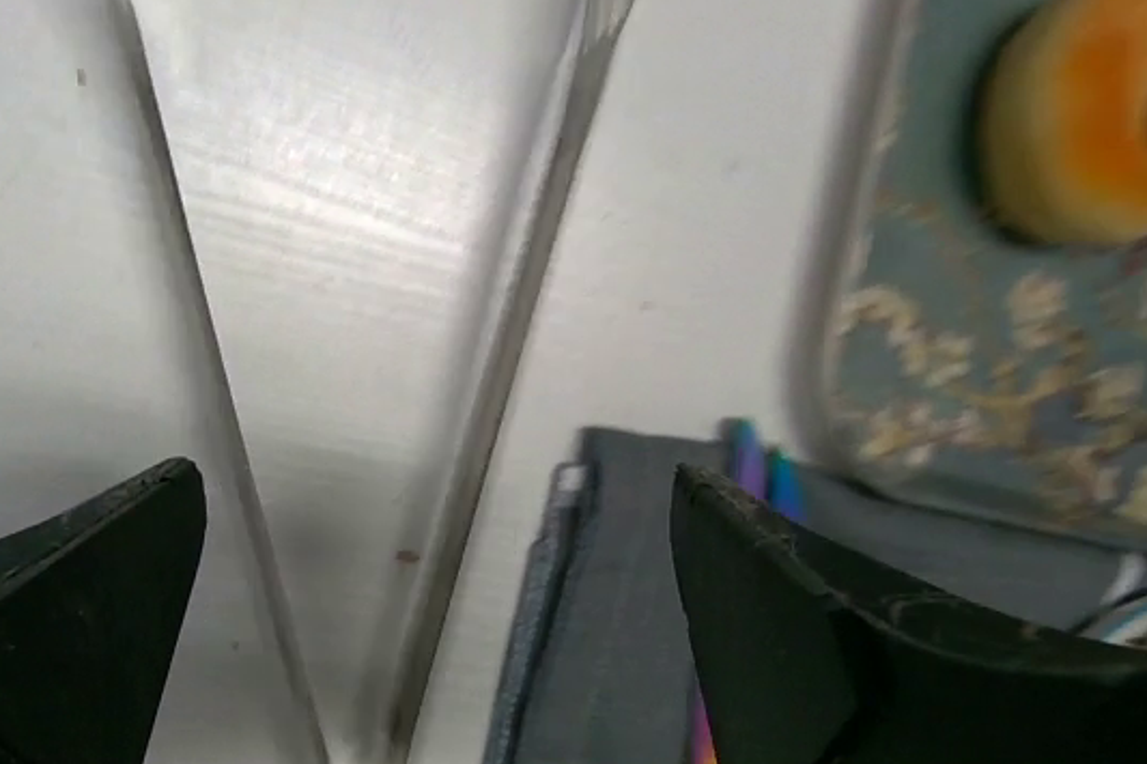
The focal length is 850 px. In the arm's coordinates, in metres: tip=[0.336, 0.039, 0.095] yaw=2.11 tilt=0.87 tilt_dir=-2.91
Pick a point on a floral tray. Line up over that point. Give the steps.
Floral tray: at (999, 366)
Where the gripper would land: (343, 429)
Error right in the image ≈ 0.229 m
Error up in the image ≈ 0.013 m
Image right, in the arm's axes = (cos(yaw), sin(yaw)) = (cos(2.11), sin(2.11)) = (-0.513, 0.858)
Image up, in the arm's axes = (-sin(yaw), cos(yaw)) = (-0.858, -0.513)
Move = error right · image right + error up · image up = 0.229 · (-0.513, 0.858) + 0.013 · (-0.858, -0.513) = (-0.129, 0.190) m
Target = tip + move = (0.336, 0.039) + (-0.129, 0.190) = (0.207, 0.229) m
Length of the move = √((-0.129)² + 0.190²) = 0.230 m
Lined up to begin with (within 0.02 m)? 0.230 ≥ 0.02, so no
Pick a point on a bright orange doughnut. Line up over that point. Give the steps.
Bright orange doughnut: at (1074, 104)
Where the gripper would land: (343, 429)
Error right in the image ≈ 0.212 m
Error up in the image ≈ 0.093 m
Image right, in the arm's axes = (cos(yaw), sin(yaw)) = (cos(2.11), sin(2.11)) = (-0.513, 0.858)
Image up, in the arm's axes = (-sin(yaw), cos(yaw)) = (-0.858, -0.513)
Move = error right · image right + error up · image up = 0.212 · (-0.513, 0.858) + 0.093 · (-0.858, -0.513) = (-0.189, 0.134) m
Target = tip + move = (0.336, 0.039) + (-0.189, 0.134) = (0.147, 0.173) m
Length of the move = √((-0.189)² + 0.134²) = 0.232 m
Lined up to begin with (within 0.02 m)? 0.232 ≥ 0.02, so no
